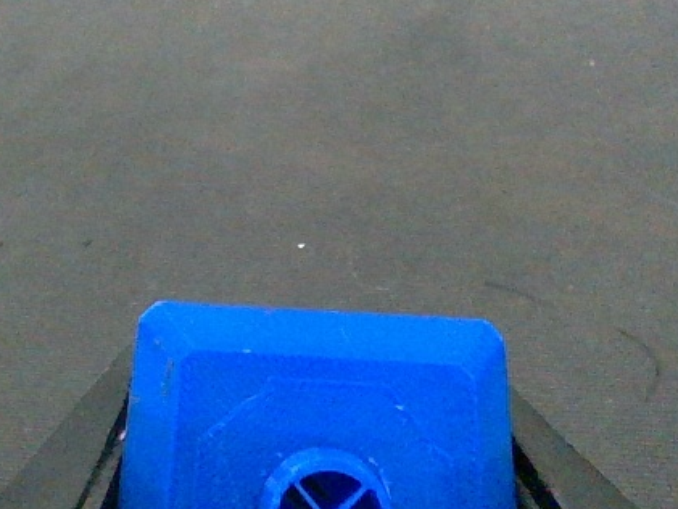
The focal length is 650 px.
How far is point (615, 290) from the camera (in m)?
0.349
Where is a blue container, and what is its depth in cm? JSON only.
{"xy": [308, 443], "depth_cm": 6.7}
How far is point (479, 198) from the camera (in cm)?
41.8
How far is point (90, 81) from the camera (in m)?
0.624
